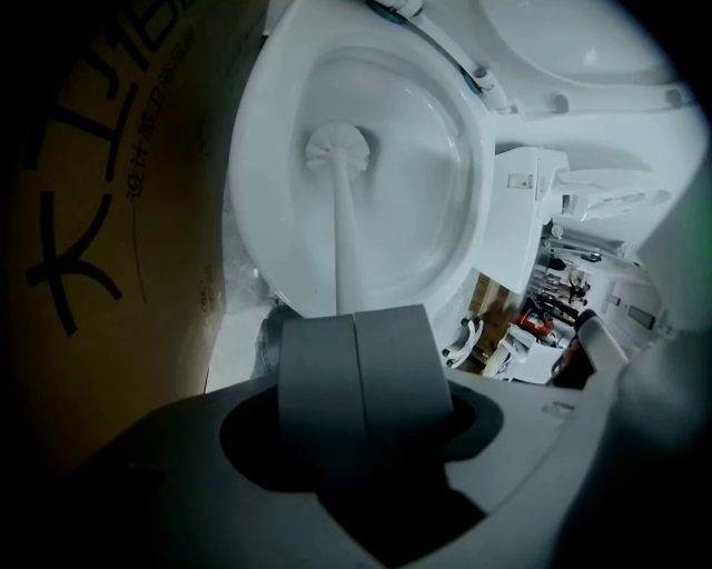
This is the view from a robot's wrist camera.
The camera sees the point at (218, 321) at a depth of 0.353 m.
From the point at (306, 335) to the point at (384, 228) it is 0.276 m.
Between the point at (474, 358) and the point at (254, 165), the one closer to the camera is the point at (254, 165).
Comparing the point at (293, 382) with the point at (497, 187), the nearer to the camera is the point at (293, 382).
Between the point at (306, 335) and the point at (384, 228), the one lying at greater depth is the point at (384, 228).
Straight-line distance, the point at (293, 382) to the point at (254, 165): 0.135 m.
